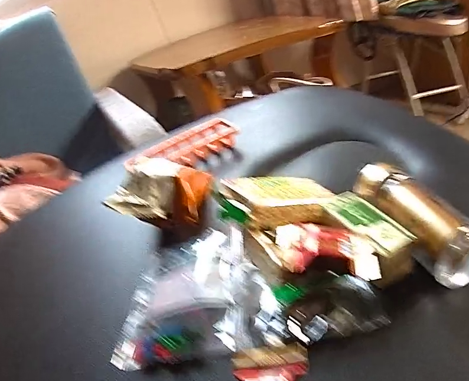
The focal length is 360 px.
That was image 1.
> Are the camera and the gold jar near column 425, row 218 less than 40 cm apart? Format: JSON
{"result": true}
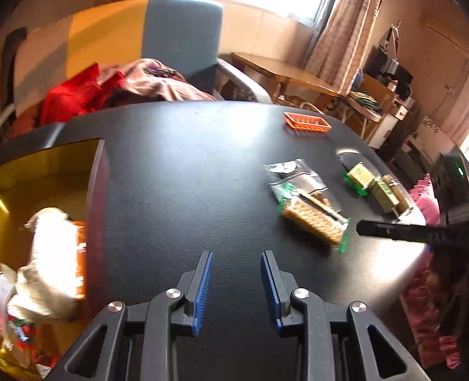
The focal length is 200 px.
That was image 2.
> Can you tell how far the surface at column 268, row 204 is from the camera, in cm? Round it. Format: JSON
{"result_cm": 27}
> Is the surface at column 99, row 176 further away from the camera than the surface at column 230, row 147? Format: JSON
{"result": false}
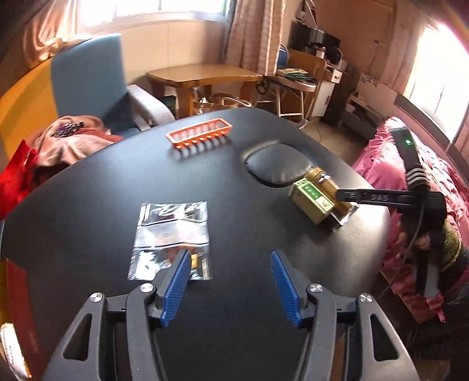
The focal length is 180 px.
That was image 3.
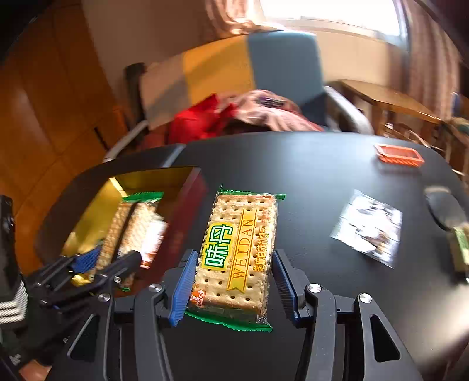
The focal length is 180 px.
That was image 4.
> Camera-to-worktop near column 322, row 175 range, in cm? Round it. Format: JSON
{"result_cm": 31}
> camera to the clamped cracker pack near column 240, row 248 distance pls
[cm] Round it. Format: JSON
{"result_cm": 11}
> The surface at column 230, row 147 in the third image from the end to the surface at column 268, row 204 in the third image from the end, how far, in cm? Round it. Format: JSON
{"result_cm": 13}
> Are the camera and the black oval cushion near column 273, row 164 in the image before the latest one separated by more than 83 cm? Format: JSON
{"result": false}
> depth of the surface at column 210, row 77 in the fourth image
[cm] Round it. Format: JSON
{"result_cm": 81}
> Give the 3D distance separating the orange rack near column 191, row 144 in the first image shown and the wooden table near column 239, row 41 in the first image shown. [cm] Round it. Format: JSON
{"result_cm": 61}
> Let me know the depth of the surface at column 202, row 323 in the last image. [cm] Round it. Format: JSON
{"result_cm": 19}
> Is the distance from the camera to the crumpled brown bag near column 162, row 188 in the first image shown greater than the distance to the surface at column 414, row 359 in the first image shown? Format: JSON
{"result": true}
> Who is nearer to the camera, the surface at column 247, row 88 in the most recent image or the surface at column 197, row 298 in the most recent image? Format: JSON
{"result": "surface at column 197, row 298 in the most recent image"}
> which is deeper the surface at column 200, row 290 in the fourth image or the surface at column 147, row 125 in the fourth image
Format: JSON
{"result": "surface at column 147, row 125 in the fourth image"}
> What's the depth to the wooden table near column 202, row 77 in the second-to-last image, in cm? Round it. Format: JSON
{"result_cm": 67}
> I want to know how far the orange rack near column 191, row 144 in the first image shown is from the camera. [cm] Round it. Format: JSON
{"result_cm": 48}
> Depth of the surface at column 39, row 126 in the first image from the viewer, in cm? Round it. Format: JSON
{"result_cm": 93}
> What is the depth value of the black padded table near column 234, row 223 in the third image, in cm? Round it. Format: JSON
{"result_cm": 26}
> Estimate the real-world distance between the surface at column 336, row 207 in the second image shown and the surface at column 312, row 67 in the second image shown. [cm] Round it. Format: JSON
{"result_cm": 145}
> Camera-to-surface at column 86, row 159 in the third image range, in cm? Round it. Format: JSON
{"result_cm": 32}
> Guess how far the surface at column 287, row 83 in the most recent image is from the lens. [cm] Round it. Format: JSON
{"result_cm": 75}
